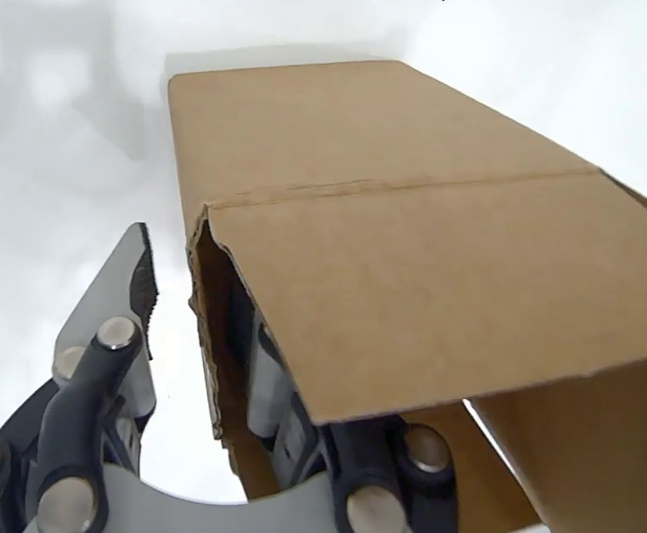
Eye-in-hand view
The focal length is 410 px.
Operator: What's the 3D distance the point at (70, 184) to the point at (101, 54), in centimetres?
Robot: 5.0 cm
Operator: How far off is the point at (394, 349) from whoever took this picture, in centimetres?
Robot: 5.5 cm
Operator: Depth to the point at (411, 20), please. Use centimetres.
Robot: 14.1 cm
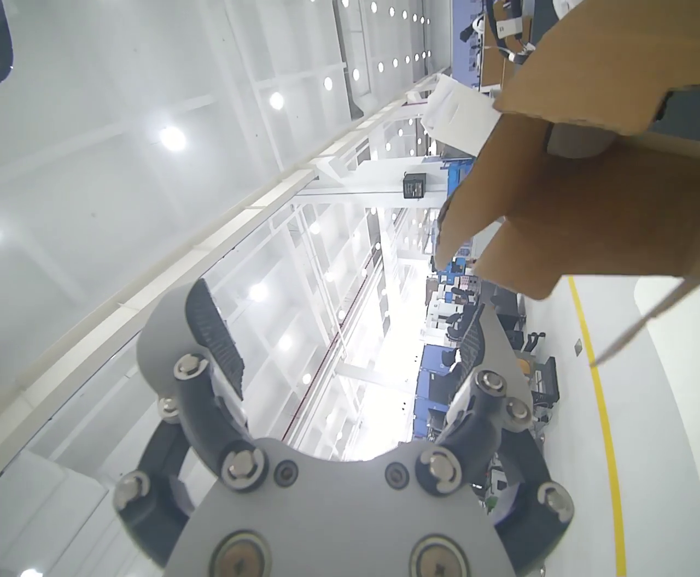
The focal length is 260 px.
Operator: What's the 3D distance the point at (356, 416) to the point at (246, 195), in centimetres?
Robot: 1128.0 cm
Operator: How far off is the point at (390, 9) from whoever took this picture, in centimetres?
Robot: 1227.3 cm
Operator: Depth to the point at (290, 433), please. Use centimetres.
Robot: 1112.7 cm
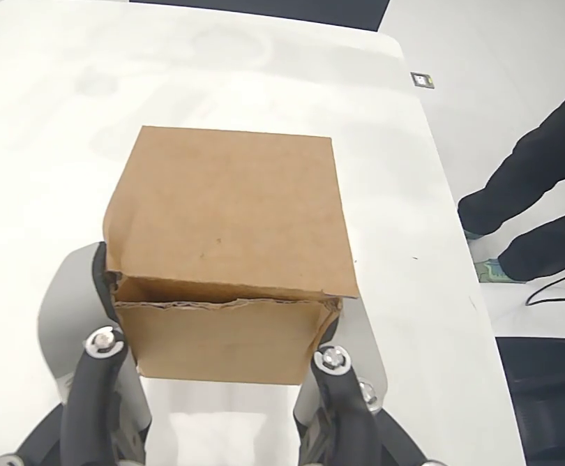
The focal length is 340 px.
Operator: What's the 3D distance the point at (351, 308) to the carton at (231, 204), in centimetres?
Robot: 5.3 cm
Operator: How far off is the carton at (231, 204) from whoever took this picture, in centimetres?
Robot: 11.8 cm
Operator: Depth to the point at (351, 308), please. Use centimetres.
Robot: 10.8 cm
